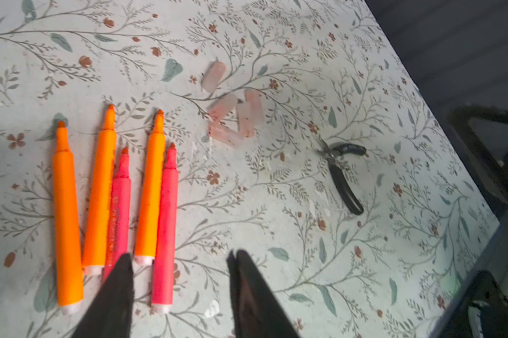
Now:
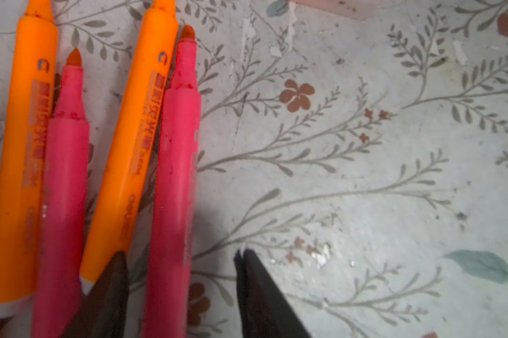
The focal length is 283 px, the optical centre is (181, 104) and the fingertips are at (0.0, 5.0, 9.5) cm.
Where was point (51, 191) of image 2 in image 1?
[118, 212]
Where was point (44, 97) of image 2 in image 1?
[112, 168]
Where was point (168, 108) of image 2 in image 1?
[165, 178]
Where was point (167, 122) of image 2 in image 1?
[165, 185]
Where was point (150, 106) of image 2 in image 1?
[160, 176]
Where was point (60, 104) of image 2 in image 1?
[120, 171]
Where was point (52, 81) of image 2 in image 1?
[114, 160]
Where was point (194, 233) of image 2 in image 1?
[175, 238]
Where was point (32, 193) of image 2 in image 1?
[108, 214]
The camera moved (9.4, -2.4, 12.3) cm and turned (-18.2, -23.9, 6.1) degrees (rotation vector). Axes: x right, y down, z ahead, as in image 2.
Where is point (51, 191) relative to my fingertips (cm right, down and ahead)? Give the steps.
In image 1: (118, 212)
Lens distortion: small
Without the rotation = (118, 212) rotated by (18.2, 23.9, -6.1) degrees = (245, 116)
Parallax in x = 245 - 51 = 194 px
Pixels from centre = 245 - 181 = 64 px
Depth = (focal length * move right - pixels from centre * move ahead) / parallax = (283 * 9.4 - 64 * 12.3) / 194 = (2660.2 - 787.2) / 194 = 1873 / 194 = 9.7 cm
Right of the camera ~ -4.4 cm
Down from the camera ~ 2.8 cm
Offset = (right, down, depth) - fingertips = (-4.4, 2.8, 9.7) - (0.0, 5.0, 9.5) = (-4.4, -2.2, 0.2) cm
Between the fingers? no
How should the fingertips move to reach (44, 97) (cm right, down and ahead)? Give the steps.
In image 1: (112, 168)
Lens distortion: small
Without the rotation = (112, 168) rotated by (18.2, 23.9, -6.1) degrees = (235, 76)
Parallax in x = 235 - 44 = 191 px
Pixels from centre = 235 - 181 = 54 px
Depth = (focal length * move right - pixels from centre * move ahead) / parallax = (283 * 9.4 - 54 * 12.3) / 191 = (2660.2 - 664.2) / 191 = 1996 / 191 = 10.5 cm
Right of the camera = (x - centre x) * depth / focal length = (44 - 181) * 10.5 / 283 = -5.1 cm
Down from the camera = (y - centre y) * depth / focal length = (97 - 104) * 10.5 / 283 = -0.3 cm
Offset = (right, down, depth) - fingertips = (-5.1, -0.3, 10.5) - (0.0, 5.0, 9.5) = (-5.1, -5.3, 1.0) cm
Between the fingers? no
